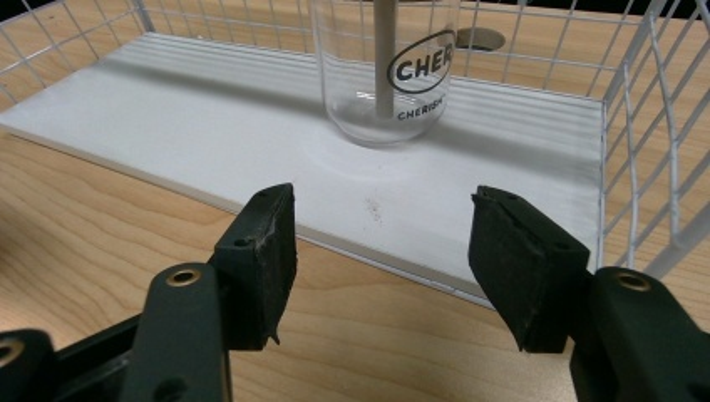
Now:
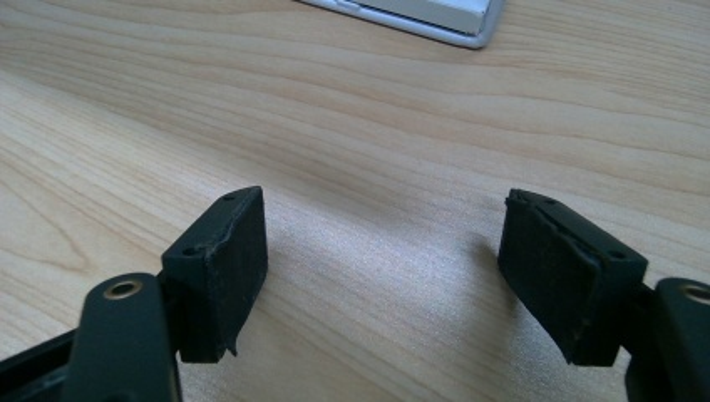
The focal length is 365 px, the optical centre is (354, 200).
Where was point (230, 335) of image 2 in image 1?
on the gripper
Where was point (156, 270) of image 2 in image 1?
on the gripper
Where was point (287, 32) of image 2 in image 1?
[383, 315]
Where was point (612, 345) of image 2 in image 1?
on the gripper
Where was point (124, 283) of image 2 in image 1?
on the gripper
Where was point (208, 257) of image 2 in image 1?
on the gripper
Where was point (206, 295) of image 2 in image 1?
on the gripper
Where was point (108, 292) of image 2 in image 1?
on the gripper
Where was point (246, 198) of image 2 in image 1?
on the gripper
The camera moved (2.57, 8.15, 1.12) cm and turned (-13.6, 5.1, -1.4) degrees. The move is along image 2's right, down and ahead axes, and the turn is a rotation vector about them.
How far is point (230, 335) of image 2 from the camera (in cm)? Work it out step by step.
Match in image 1: it moves with the camera, so can't triangulate
Depth by eye ≈ 6.9 cm
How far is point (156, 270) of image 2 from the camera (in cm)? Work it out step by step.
Match in image 1: it moves with the camera, so can't triangulate
Depth by eye ≈ 10.3 cm
